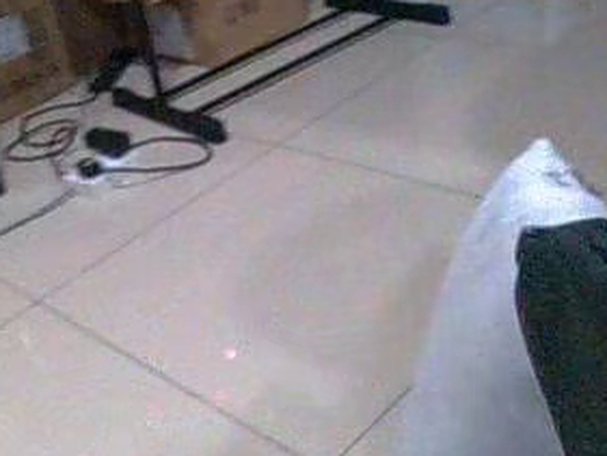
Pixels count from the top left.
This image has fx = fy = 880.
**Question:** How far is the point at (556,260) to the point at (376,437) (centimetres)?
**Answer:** 91.3 centimetres

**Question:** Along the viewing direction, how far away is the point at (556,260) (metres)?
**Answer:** 0.100 metres

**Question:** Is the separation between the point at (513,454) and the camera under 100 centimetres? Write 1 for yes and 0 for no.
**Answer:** 1

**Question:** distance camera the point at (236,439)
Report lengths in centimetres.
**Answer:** 99.9 centimetres

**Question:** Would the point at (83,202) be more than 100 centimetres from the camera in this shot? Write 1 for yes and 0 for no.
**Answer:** 1

